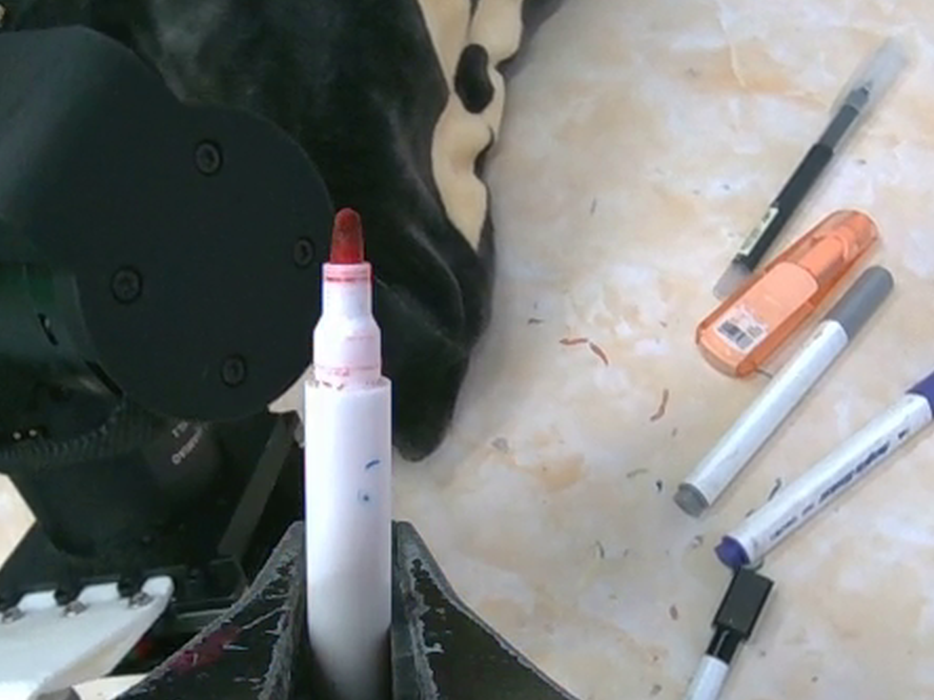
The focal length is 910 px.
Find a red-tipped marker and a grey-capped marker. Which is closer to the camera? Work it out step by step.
Red-tipped marker: pixel (348, 436), depth ≈ 9.4 cm
Grey-capped marker: pixel (785, 389), depth ≈ 34.3 cm
Comparison: 9.4 < 34.3
Closer to the camera: red-tipped marker
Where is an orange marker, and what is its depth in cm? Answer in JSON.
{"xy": [785, 293], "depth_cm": 35.3}
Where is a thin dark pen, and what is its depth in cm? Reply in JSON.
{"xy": [806, 162], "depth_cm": 37.9}
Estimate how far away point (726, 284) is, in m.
0.37
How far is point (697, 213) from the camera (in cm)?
39.1
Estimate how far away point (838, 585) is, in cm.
32.0
